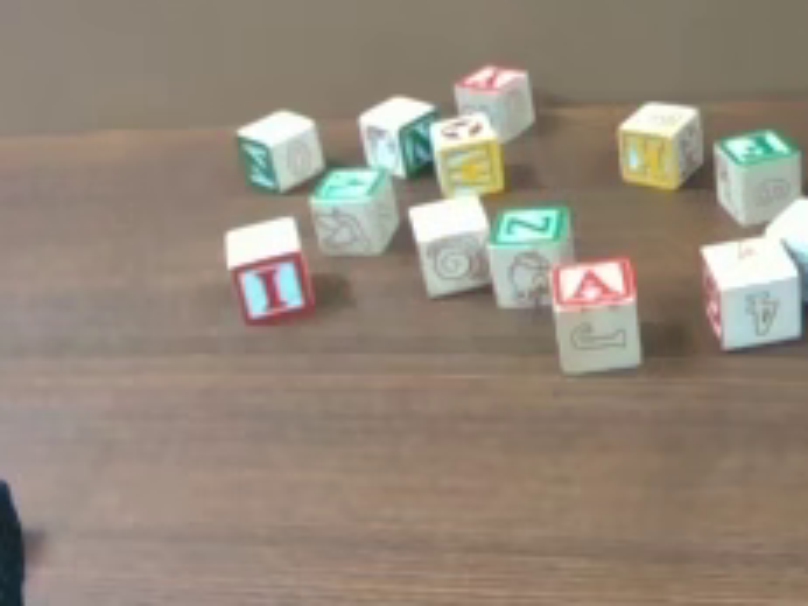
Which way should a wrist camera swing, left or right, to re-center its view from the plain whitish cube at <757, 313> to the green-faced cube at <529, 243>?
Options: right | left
left
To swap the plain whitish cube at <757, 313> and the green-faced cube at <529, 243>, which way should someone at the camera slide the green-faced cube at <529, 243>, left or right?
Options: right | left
right
